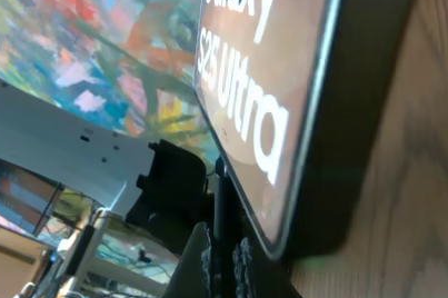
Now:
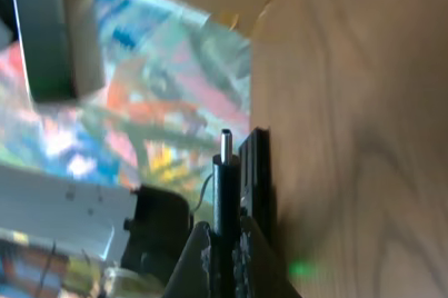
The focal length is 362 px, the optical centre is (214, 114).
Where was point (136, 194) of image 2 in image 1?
[153, 149]
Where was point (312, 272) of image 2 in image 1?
[327, 268]
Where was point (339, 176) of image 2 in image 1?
[378, 173]
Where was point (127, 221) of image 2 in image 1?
[141, 178]
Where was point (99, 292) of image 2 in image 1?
[87, 228]
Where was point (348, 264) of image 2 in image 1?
[373, 269]
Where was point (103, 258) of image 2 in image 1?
[111, 210]
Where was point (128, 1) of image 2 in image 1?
out of view
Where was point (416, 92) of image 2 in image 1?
out of view
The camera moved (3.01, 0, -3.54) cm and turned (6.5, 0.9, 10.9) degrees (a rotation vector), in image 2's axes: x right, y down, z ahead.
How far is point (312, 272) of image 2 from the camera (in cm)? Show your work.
In image 1: (327, 268)
Lens distortion: small
With the camera's turn undone = (327, 268) rotated by (-6.5, -0.9, -10.9) degrees = (359, 292)
Parallax in x = 359 - 312 = 47 px
Pixels from centre = 359 - 214 = 145 px
Depth = (focal length * move right - pixels from centre * move ahead) / parallax = (362 * 3.01 - 145 * (-3.54)) / 47 = (1089.62 - (-513.3)) / 47 = 1602.92 / 47 = 34.1 cm
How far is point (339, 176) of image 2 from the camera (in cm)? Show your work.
In image 1: (378, 173)
Lens distortion: small
With the camera's turn undone = (378, 173) rotated by (-6.5, -0.9, -10.9) degrees = (387, 183)
Parallax in x = 387 - 339 = 48 px
Pixels from centre = 387 - 214 = 173 px
Depth = (focal length * move right - pixels from centre * move ahead) / parallax = (362 * 3.01 - 173 * (-3.54)) / 48 = (1089.62 - (-612.42)) / 48 = 1702.04 / 48 = 35.5 cm
